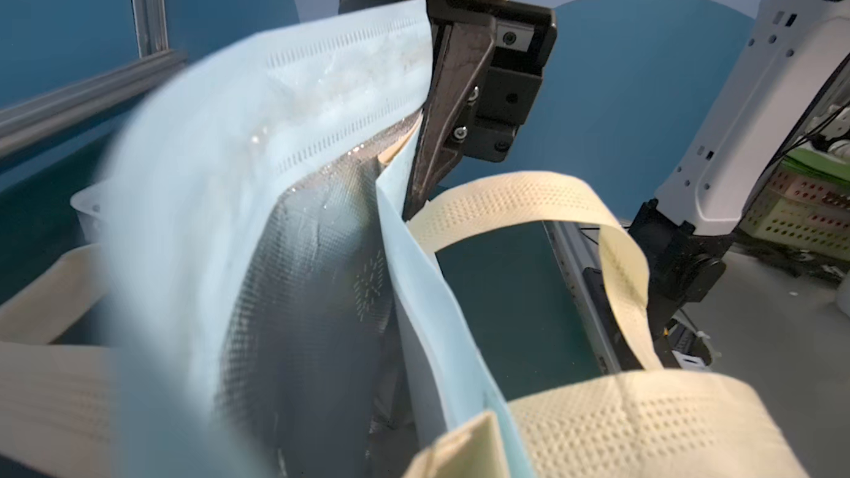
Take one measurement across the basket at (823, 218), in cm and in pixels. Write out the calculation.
Actual size ≈ 12.5 cm
Edge pixels: (815, 252), (833, 183)
Apparent size = √((833 − 815)² + (252 − 183)²) = 71 px
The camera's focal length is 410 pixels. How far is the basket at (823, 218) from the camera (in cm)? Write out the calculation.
Depth = focal length × actual size / apparent size = 410 × 12.5 / 71 = 72.2 cm
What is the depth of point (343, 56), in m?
0.093
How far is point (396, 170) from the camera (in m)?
0.131
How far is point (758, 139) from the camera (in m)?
0.348
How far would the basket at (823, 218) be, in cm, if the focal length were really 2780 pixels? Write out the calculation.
Depth = focal length × actual size / apparent size = 2780 × 12.5 / 71 = 489.4 cm
